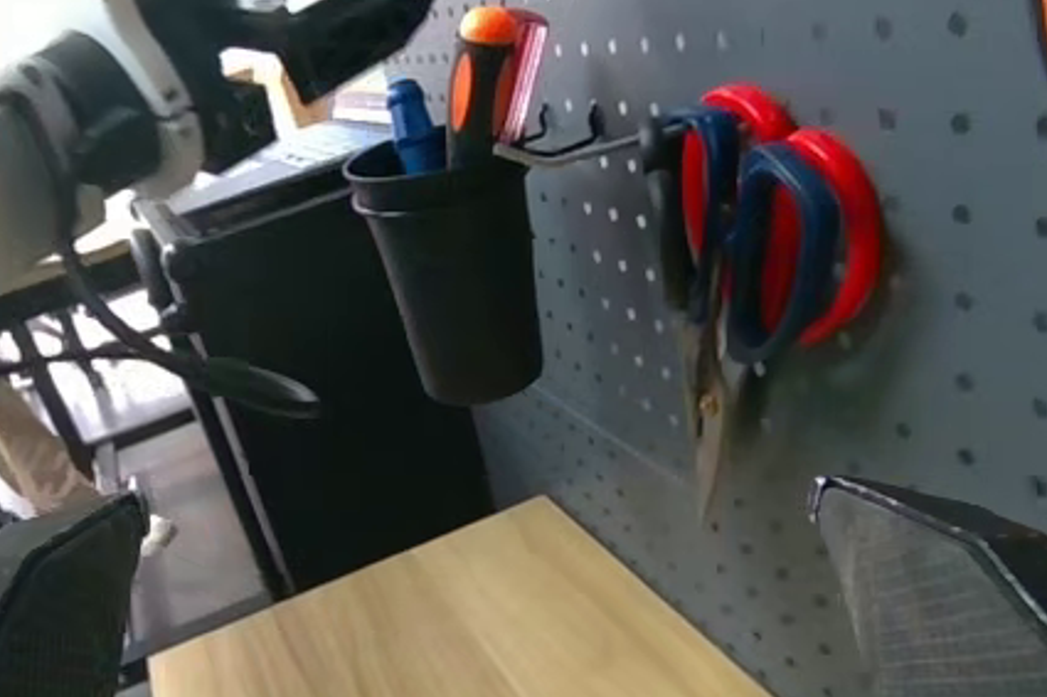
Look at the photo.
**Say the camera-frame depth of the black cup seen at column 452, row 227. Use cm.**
40.3

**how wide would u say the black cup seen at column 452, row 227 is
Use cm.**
6.4

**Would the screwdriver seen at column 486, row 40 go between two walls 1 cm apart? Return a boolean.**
false

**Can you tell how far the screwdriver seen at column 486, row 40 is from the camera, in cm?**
37.6

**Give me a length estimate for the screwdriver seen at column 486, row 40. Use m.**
0.058

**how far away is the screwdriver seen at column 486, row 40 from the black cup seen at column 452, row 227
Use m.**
0.073

